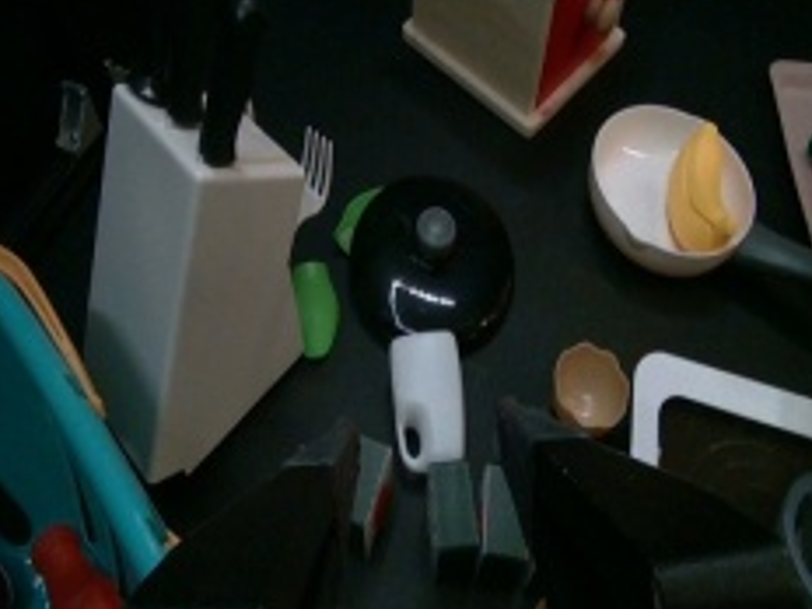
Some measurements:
Operator: Report the point-to-point distance between the banana at (698, 218) and the knife block at (190, 313).
Robot: 13.1 in.
Operator: Measure longest side of the banana.
Robot: 3.0 in.
Operator: Estimate depth: the white plate at (810, 96).
Robot: 19.3 in.
